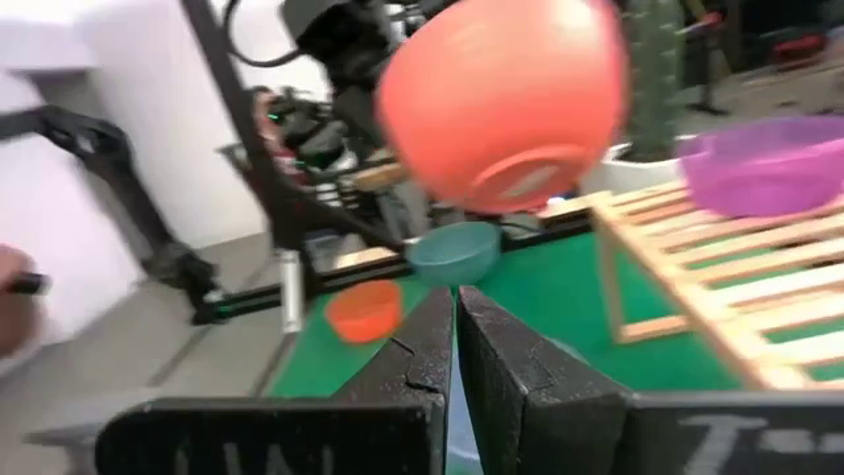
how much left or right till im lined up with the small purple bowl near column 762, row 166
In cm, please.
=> Right 23.0 cm.
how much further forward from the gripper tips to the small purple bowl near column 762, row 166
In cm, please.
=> Approximately 19.8 cm.
